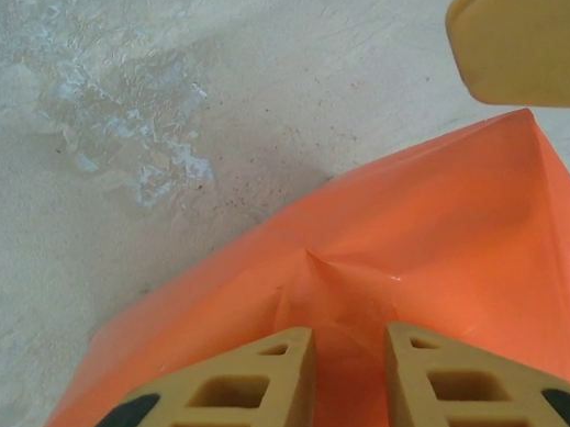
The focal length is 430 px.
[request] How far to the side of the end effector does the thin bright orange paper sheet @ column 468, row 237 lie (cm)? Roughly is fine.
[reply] 3 cm right.
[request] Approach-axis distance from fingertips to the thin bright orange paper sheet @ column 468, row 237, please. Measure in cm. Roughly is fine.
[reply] 2 cm.
